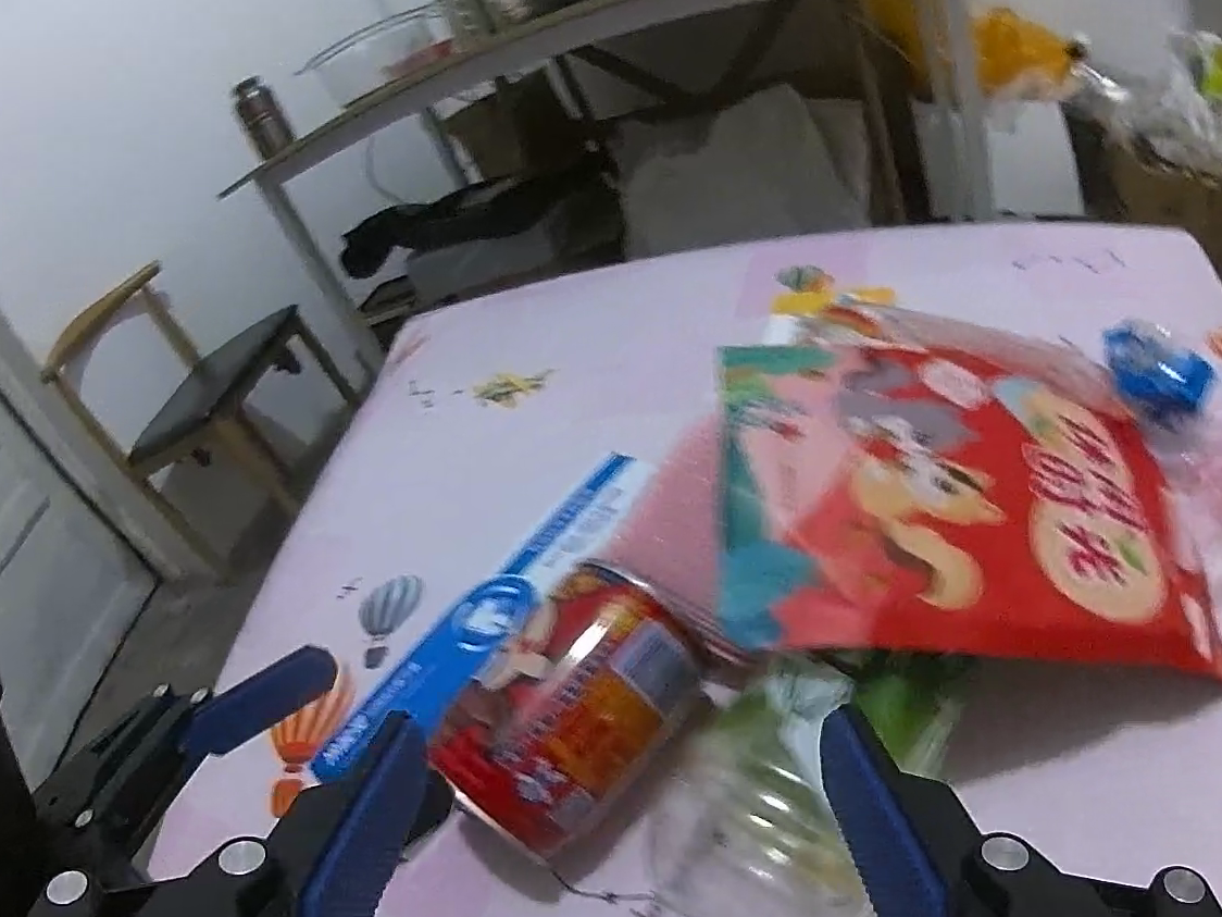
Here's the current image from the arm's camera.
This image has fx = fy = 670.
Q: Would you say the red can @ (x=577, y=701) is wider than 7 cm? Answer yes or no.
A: No.
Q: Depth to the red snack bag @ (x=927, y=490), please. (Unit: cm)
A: The depth is 18.1 cm.
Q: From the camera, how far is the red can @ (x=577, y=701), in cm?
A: Around 19.9 cm.
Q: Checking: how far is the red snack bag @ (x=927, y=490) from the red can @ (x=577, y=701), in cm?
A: That's roughly 12.1 cm.
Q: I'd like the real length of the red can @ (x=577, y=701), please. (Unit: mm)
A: About 88 mm, I think.
